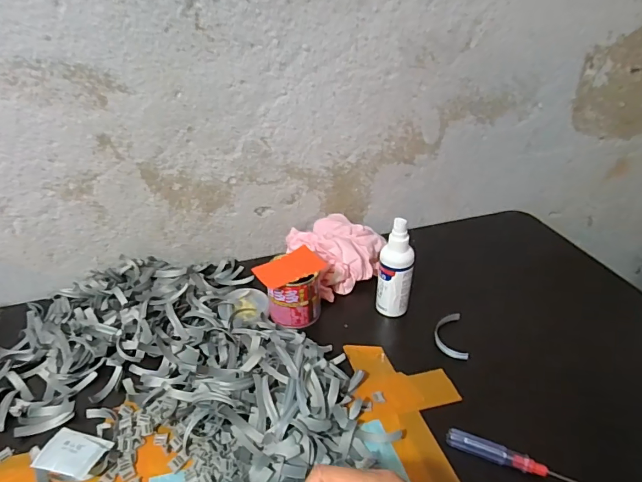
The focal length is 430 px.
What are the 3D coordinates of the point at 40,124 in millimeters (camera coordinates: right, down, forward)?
(-319, -131, 478)

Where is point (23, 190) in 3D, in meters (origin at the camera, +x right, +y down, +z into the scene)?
(-0.363, -0.061, 0.506)

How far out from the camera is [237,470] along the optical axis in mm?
370

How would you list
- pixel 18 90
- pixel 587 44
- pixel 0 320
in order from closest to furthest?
pixel 18 90 → pixel 0 320 → pixel 587 44

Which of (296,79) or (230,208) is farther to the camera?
(230,208)

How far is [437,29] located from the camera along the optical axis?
1.866ft

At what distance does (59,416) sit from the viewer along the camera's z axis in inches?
16.18

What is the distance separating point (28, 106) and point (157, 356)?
31.2 centimetres

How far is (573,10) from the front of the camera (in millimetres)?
615

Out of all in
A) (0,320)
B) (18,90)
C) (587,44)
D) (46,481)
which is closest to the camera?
(46,481)

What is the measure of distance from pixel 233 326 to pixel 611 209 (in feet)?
2.454

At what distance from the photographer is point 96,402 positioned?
42.9 centimetres

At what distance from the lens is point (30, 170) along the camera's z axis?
19.56 inches

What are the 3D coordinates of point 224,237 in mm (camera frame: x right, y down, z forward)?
(-143, -3, 625)

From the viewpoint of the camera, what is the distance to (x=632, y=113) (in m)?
0.734

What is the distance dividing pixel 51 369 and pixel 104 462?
158mm

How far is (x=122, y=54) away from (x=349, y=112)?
0.927ft

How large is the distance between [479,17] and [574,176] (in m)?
0.351

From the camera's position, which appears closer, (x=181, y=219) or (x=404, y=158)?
(x=181, y=219)

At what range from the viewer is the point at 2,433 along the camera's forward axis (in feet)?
1.309

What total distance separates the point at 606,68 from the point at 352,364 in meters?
0.576

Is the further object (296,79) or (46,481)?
(296,79)

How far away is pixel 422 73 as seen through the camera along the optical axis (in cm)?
59.2
